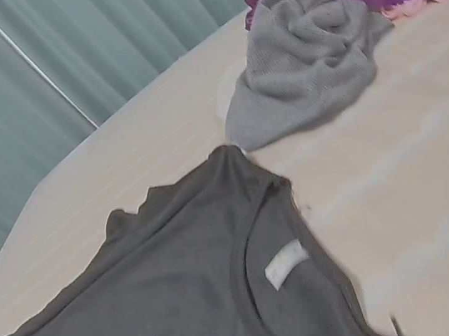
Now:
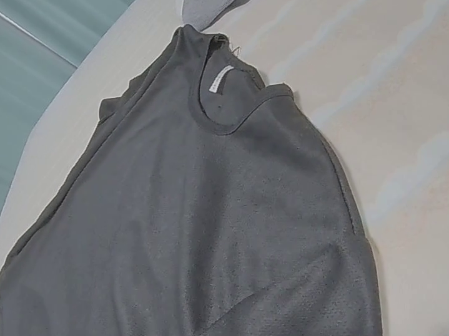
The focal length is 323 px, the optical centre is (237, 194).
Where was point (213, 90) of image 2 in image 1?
[273, 280]
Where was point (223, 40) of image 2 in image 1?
[284, 185]
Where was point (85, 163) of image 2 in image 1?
[82, 289]
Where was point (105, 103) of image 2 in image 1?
[115, 216]
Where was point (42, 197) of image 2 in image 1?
[29, 292]
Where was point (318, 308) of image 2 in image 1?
out of view
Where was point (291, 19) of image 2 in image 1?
[393, 186]
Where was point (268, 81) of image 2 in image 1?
[363, 295]
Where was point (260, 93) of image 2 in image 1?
[359, 330]
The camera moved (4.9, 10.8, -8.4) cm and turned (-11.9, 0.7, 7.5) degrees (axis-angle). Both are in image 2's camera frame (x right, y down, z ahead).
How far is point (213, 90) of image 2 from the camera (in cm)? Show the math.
In image 1: (273, 280)
Lens distortion: small
Corrected for the turn = (273, 280) rotated by (11.9, -0.7, -7.5) degrees = (274, 206)
Shift in y = 206 - 90 = 116 px
Pixels from centre = 206 - 194 = 12 px
Depth = (focal length * move down - pixels from centre * move ahead) / shift = (323 * 10.8 - 12 * (-8.4)) / 116 = (3488.4 - (-100.8)) / 116 = 3589.2 / 116 = 30.9 cm
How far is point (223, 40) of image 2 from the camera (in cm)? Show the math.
In image 1: (284, 185)
Lens distortion: too large to triangulate
Depth by eye ~ 34.8 cm
